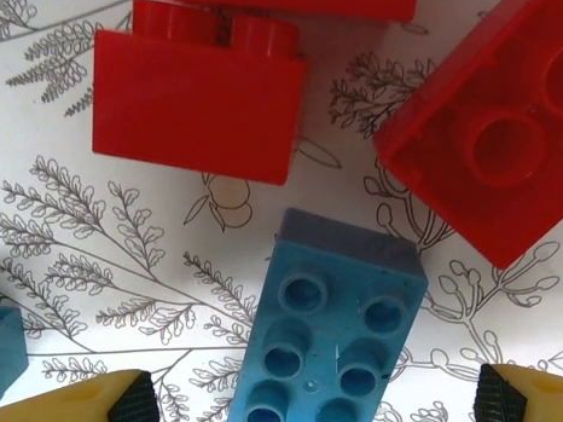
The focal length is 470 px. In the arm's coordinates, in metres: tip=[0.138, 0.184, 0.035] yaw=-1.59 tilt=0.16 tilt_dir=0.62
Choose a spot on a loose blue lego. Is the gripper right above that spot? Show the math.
Loose blue lego: pixel (325, 373)
Where the gripper would land: (319, 361)
Error right in the picture ~ 0.001 m
Error up in the picture ~ -0.004 m
Picture right, in the arm's axes = (cos(yaw), sin(yaw)) = (cos(-1.59), sin(-1.59)) = (-0.019, -1.000)
Picture up, in the arm's axes = (-sin(yaw), cos(yaw)) = (1.000, -0.019)
Move = error right * picture right + error up * picture up = 0.001 * (-0.019, -1.000) + (-0.004) * (1.000, -0.019) = (-0.004, -0.001) m
Target = tip + move = (0.138, 0.184) + (-0.004, -0.001) = (0.134, 0.183) m
Length of the move = sqrt((-0.004)**2 + (-0.001)**2) = 0.004 m
Lined up (within 0.02 m)? 0.004 < 0.02, so yes
